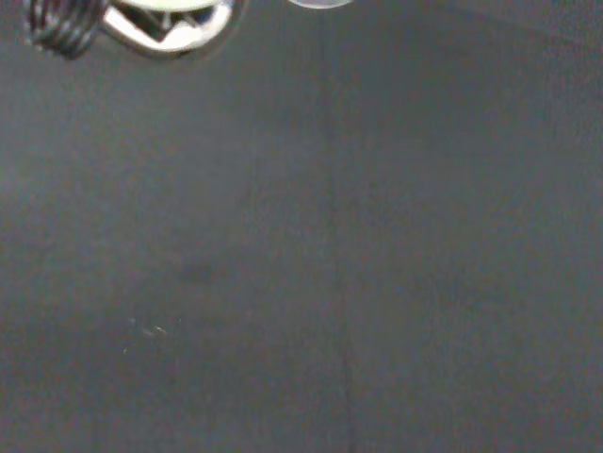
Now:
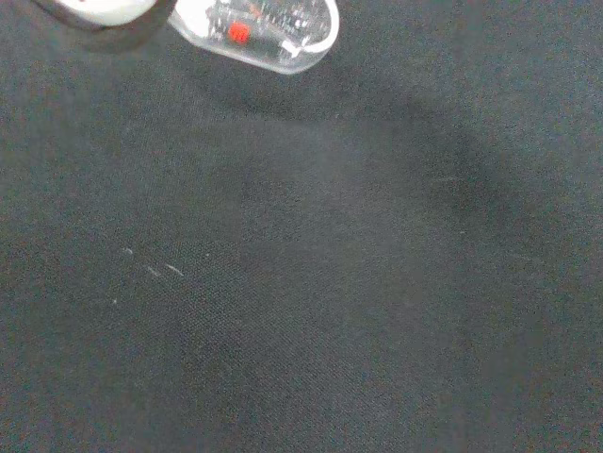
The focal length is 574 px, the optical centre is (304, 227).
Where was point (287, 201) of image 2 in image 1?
[231, 282]
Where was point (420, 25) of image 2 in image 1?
[311, 167]
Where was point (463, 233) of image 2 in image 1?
[343, 296]
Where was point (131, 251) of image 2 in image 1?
[134, 318]
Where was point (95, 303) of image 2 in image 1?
[113, 351]
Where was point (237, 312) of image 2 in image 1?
[202, 353]
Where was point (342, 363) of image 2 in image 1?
[270, 380]
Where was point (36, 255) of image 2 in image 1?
[75, 324]
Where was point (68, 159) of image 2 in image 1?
[91, 264]
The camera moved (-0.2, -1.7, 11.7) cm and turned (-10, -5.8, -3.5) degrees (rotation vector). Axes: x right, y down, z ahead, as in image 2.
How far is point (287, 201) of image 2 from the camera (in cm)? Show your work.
Same point in image 1: (231, 282)
Lens distortion: small
Without the rotation = (231, 282) rotated by (10, 5.8, 3.5) degrees = (290, 179)
Disparity in y = 179 − 201 = -22 px
Pixels from centre = 179 − 227 = -48 px
Depth = (focal length × move down − pixels from centre × move ahead) / disparity = (574 × (-1.7) − (-48) × 11.7) / (-22) = (-975.8 − (-561.6)) / (-22) = -414.2 / (-22) = 18.8 cm
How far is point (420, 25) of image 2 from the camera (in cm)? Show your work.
Same point in image 1: (311, 167)
Lens distortion: small
Without the rotation = (311, 167) rotated by (10, 5.8, 3.5) degrees = (378, 64)
Disparity in x = 378 − 420 = -42 px
Pixels from centre = 378 − 304 = 74 px
Depth = (focal length × move right − pixels from centre × move ahead) / disparity = (574 × (-0.2) − 74 × 11.7) / (-42) = (-114.8 − 865.8) / (-42) = -980.6 / (-42) = 23.3 cm
